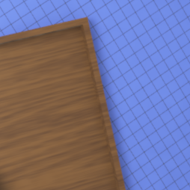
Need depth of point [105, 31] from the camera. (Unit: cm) Roughly 35.6 centimetres.
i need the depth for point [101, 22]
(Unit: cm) Roughly 35.5 centimetres from the viewpoint.
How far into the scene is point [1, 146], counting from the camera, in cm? The camera is 31.6 centimetres from point [1, 146].
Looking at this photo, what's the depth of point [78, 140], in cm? 34.2 centimetres, roughly.
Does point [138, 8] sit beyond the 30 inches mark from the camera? No
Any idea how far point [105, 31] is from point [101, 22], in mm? Best guess: 10 millimetres.
